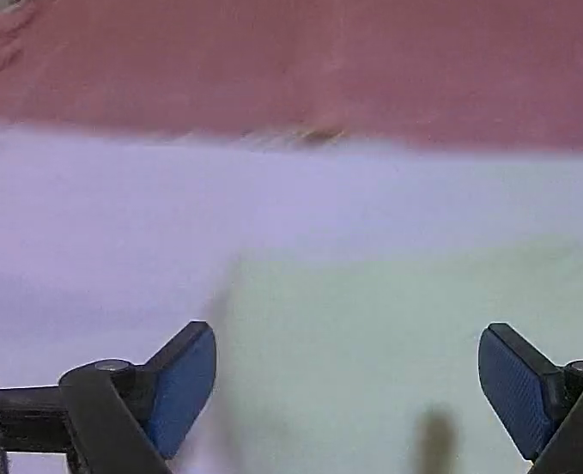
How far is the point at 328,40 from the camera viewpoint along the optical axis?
104.9 cm

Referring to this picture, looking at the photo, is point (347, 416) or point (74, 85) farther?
point (74, 85)

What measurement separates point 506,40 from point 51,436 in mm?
1121

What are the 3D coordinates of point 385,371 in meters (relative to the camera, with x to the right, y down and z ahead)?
(0.024, 0.035, 0.163)

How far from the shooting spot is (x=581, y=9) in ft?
4.03

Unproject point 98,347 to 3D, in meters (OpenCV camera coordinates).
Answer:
(-0.052, 0.030, 0.166)

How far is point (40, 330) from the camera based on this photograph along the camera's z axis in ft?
0.56

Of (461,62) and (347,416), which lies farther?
(461,62)

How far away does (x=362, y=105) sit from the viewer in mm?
846

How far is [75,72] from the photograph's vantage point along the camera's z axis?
104.9cm

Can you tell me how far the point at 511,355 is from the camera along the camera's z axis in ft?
0.38

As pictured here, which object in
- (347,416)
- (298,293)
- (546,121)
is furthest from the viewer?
(546,121)

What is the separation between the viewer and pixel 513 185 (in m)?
0.23

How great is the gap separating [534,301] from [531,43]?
100.8cm

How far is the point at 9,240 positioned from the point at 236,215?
0.254 feet

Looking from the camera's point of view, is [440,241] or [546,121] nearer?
[440,241]

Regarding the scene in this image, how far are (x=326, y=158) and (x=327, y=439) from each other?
0.411ft

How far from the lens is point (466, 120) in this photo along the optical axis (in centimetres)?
81.7

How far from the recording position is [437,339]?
0.559 feet

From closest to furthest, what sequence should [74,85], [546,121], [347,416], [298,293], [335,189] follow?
[347,416]
[298,293]
[335,189]
[546,121]
[74,85]

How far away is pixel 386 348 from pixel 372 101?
2.391 ft

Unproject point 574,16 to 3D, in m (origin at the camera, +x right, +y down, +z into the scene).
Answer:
(0.590, -0.458, 1.188)

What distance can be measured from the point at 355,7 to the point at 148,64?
1.374ft
